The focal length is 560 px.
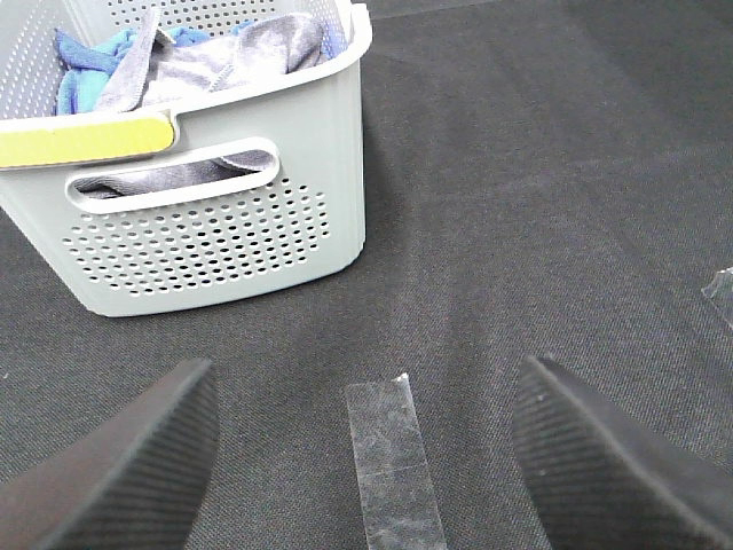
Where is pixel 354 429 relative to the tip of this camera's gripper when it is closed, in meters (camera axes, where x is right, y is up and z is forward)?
(-0.006, -0.085, 0.249)

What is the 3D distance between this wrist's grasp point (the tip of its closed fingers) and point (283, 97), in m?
0.218

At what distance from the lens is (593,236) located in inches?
18.39

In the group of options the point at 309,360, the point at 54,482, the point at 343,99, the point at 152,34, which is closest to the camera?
the point at 54,482

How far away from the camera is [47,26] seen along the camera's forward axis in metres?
0.516

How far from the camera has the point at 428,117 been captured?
585 millimetres

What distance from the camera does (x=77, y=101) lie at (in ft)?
1.624

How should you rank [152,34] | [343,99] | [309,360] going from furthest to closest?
[152,34] > [309,360] > [343,99]

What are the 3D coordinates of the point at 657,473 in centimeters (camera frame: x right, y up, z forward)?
(3.9, -3.0, 7.6)

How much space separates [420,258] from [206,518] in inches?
9.47

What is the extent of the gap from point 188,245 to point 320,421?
0.146 metres

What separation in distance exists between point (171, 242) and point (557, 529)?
12.57 inches

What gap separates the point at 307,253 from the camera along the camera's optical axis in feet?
1.368

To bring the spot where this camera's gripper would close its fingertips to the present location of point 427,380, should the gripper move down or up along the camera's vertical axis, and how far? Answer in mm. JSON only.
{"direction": "down", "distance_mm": 58}

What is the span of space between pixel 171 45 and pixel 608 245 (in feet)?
1.405

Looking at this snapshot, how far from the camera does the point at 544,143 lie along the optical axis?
0.548 metres

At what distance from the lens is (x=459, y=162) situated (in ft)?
1.761

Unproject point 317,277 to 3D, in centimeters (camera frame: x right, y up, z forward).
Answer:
(-3.7, -2.2, 44.6)

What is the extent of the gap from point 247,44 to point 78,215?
0.258 meters

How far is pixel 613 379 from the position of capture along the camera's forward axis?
38.3 centimetres

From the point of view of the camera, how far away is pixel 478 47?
2.188 feet

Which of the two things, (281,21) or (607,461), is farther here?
(281,21)

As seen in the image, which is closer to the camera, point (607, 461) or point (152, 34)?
point (607, 461)

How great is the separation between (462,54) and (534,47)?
0.275 ft

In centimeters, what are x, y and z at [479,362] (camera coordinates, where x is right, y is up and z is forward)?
(8.1, -7.9, 39.7)

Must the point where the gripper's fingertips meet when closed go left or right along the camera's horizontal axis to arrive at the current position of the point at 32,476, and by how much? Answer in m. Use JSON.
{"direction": "left", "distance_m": 0.044}
